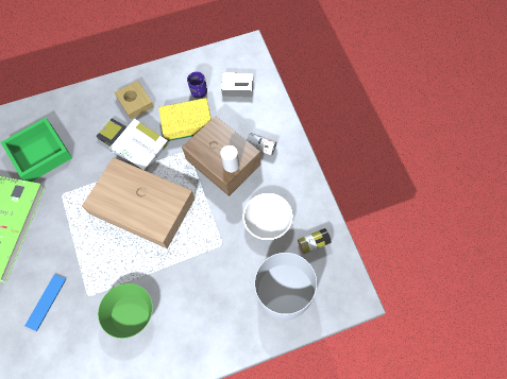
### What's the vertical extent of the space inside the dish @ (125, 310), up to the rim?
3.6 centimetres

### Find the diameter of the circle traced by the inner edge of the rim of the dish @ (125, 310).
9.9 centimetres

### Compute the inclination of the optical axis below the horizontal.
67°

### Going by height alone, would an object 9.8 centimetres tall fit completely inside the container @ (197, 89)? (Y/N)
N

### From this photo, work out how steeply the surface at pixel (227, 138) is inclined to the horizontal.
0°

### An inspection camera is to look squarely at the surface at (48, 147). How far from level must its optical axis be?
90°

